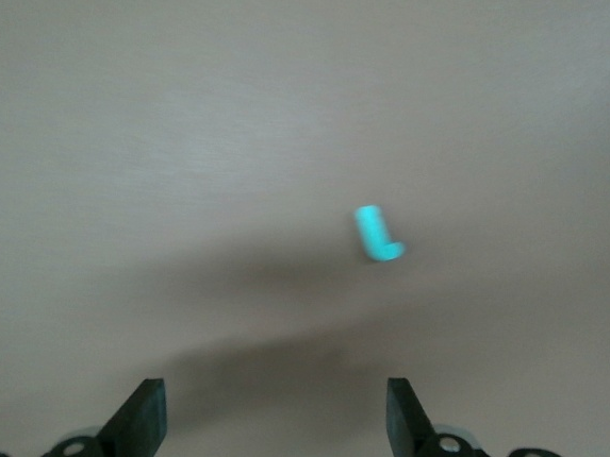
Q: How far away from the viewer does point (x=111, y=54) sit?
A: About 8.3 in
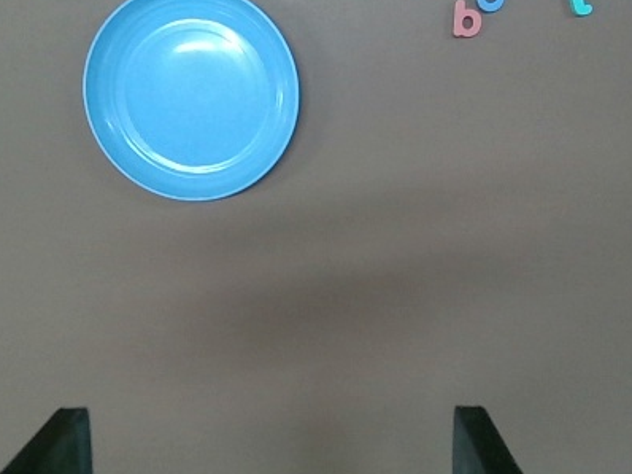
Q: How far away from the viewer does point (x=181, y=425) sit?
A: About 26.4 in
